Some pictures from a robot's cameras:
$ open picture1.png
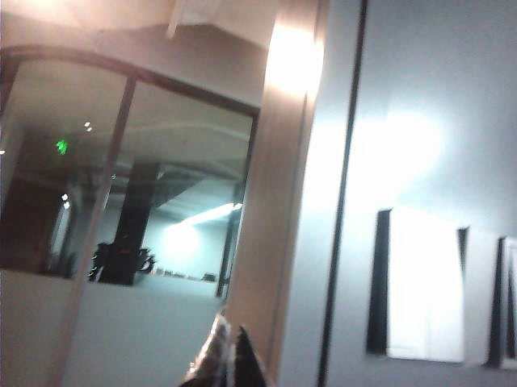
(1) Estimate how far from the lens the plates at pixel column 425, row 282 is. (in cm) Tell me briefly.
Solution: Close to 22.5 centimeters.
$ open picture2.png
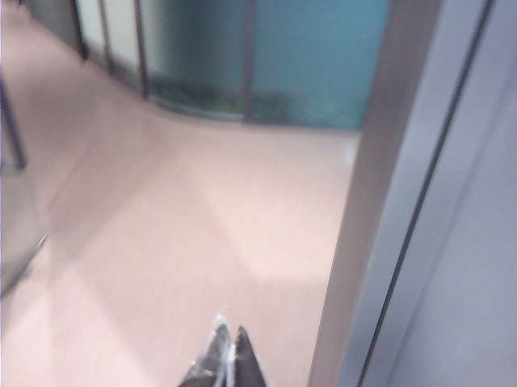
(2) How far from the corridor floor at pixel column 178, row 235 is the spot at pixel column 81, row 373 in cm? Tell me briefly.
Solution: Just about 62.9 centimeters.
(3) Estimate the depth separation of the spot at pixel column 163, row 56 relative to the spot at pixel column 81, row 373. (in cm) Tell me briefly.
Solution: It's 148.9 centimeters deeper.
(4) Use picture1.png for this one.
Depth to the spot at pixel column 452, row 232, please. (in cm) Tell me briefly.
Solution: It's roughly 24.6 centimeters from the lens.
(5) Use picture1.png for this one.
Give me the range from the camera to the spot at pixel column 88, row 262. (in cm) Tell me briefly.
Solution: 226.4 centimeters.
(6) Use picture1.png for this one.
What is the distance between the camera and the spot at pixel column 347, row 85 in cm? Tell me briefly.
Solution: About 23.0 centimeters.
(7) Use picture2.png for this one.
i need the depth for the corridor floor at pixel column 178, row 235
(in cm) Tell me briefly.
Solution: The corridor floor at pixel column 178, row 235 sits about 153.3 centimeters away.
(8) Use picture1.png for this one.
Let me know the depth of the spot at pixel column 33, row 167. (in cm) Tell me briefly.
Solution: I'd say 233.4 centimeters.
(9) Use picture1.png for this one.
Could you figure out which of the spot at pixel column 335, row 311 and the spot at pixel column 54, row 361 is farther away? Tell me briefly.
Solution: I'd go with the spot at pixel column 54, row 361.
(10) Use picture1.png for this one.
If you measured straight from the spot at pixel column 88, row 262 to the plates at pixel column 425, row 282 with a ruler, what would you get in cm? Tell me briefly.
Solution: I get 238.6 centimeters.
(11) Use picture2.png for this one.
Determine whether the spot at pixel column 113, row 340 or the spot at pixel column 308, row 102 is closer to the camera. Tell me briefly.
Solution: Looks like the spot at pixel column 113, row 340.
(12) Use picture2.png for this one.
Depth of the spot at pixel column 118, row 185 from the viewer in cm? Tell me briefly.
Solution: Around 181.7 centimeters.
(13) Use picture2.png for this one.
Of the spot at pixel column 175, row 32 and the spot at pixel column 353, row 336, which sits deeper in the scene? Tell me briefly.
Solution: It would be the spot at pixel column 175, row 32.
